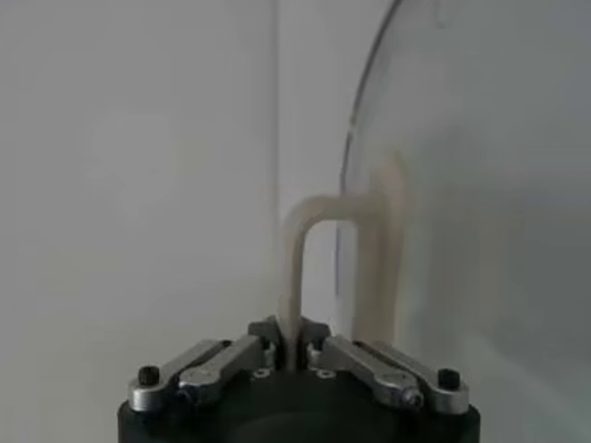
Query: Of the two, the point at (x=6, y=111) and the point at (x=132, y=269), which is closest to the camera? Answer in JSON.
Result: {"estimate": "point at (x=6, y=111)"}
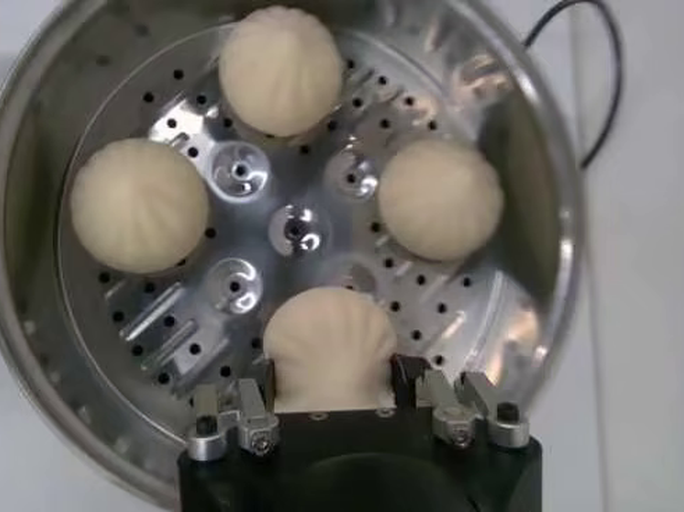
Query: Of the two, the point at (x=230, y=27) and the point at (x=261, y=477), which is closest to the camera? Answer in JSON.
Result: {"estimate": "point at (x=261, y=477)"}
